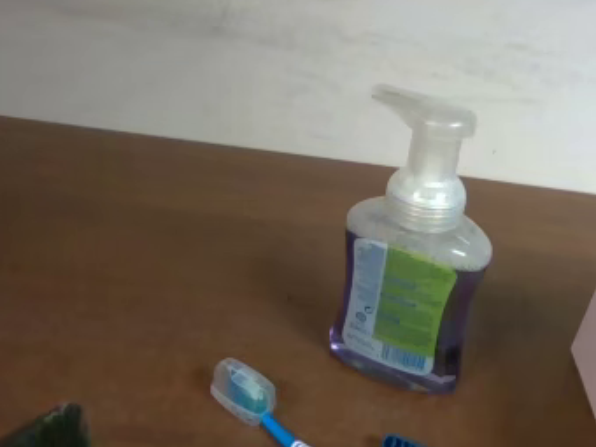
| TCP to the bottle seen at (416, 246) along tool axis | 18.8 cm |
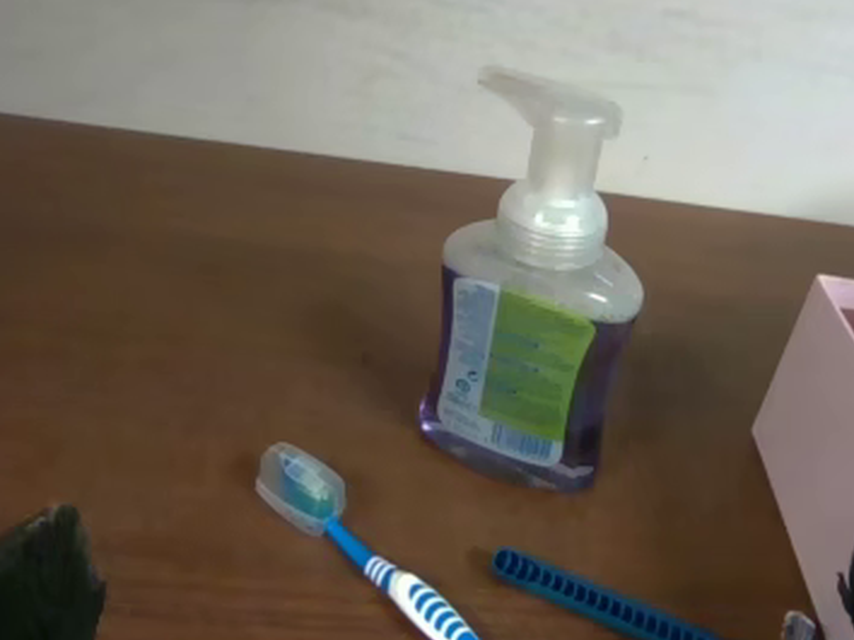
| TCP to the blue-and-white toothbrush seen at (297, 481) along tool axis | 16.3 cm |
